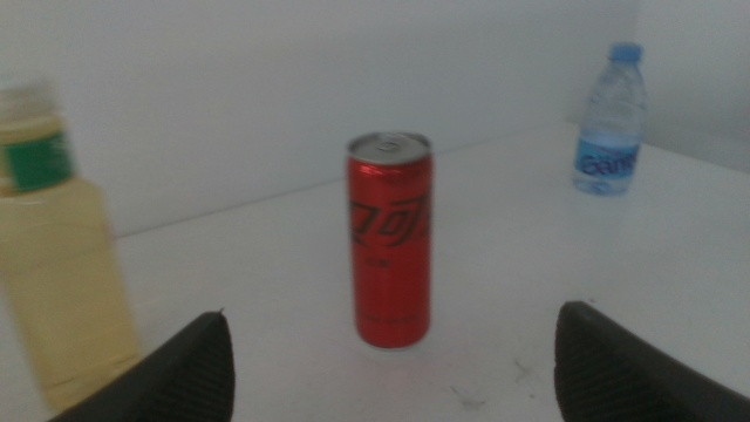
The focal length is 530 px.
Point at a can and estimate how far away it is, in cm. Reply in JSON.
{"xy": [389, 238], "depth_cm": 32.2}
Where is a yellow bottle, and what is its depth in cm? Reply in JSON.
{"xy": [60, 245], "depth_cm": 29.2}
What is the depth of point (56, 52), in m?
0.463
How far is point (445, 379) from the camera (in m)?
0.355
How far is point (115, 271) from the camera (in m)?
0.324
